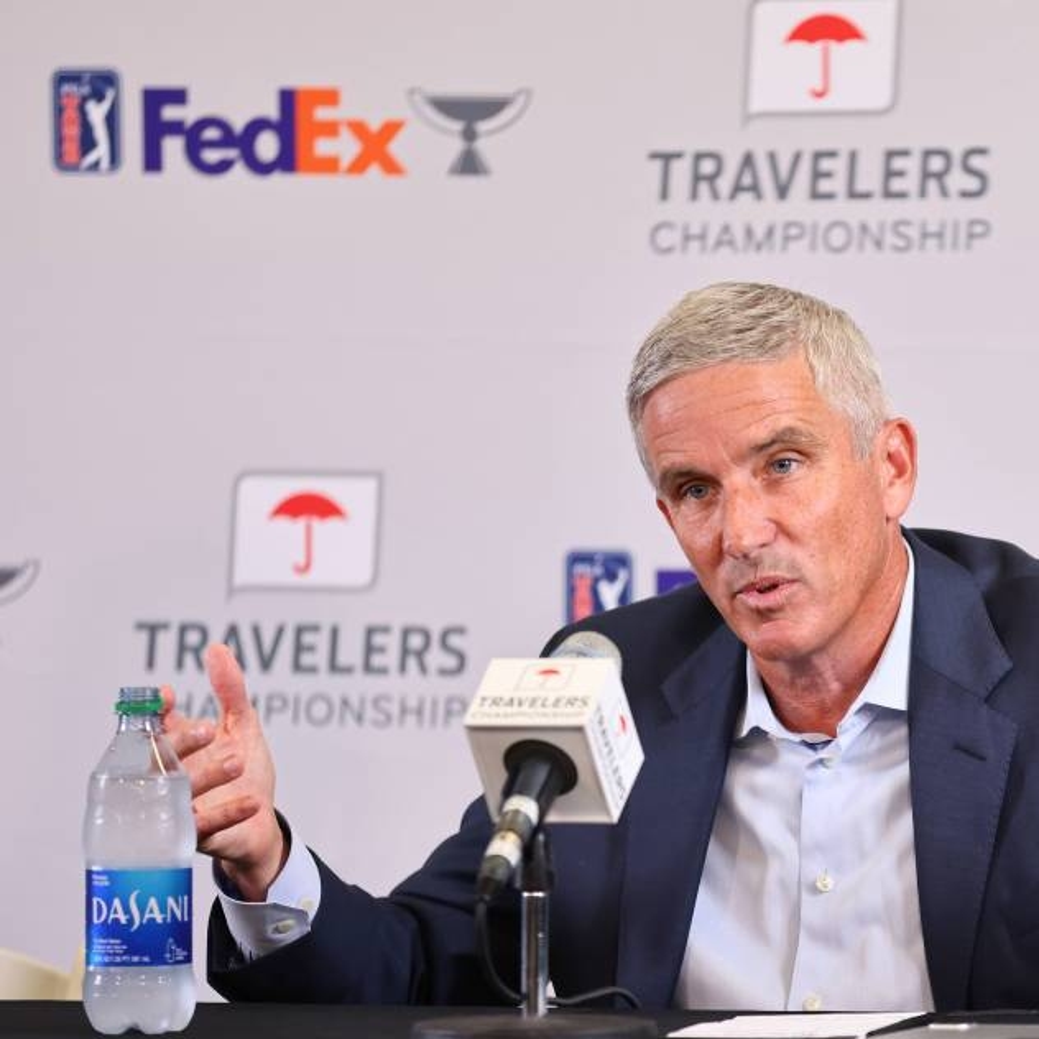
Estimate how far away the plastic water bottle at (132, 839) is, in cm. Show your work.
Edge pixels: (143, 686), (140, 1033)
Real size parallel to the image plane: about 22.3 cm
Size in pixels = sqrt((143 - 140)^2 + (1033 - 686)^2) = 347 px
Focal length: about 9540 px
Depth = focal length * real size / size in pixels = 9540 * 22.3 / 347 = 613.1 cm
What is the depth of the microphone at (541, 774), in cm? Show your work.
Edge pixels: (494, 659), (494, 897)
Real size parallel to the image plane: about 15.0 cm
Size in pixels = 897 - 659 = 238 px
Depth = focal length * real size / size in pixels = 9540 * 15.0 / 238 = 601.3 cm
